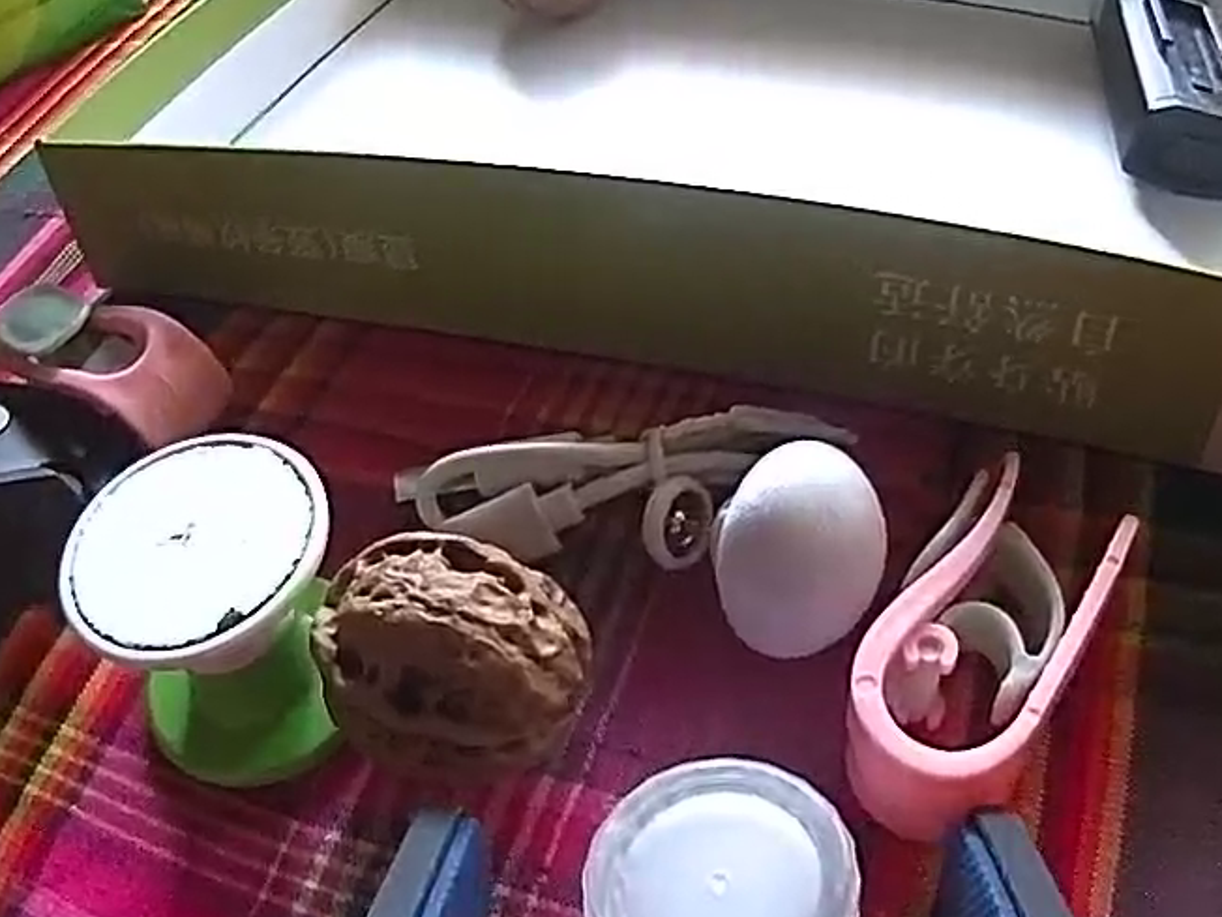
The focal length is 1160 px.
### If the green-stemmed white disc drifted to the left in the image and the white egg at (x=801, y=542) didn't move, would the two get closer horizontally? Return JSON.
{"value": "no"}

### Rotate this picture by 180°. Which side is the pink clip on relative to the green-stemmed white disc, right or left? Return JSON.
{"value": "left"}

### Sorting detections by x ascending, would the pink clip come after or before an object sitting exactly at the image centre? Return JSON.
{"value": "after"}

